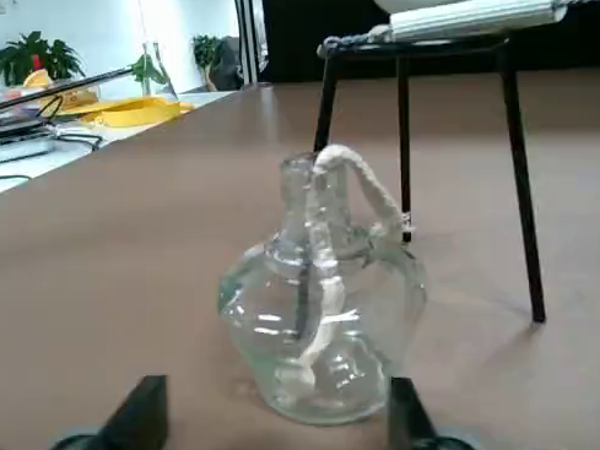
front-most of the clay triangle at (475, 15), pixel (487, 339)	The clay triangle at (475, 15).
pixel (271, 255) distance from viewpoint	197 mm.
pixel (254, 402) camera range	188 mm.
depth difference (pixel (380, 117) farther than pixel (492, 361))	556 mm.
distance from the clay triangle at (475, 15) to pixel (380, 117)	587 mm.
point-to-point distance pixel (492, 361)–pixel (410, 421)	102 mm.
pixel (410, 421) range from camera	114 mm.
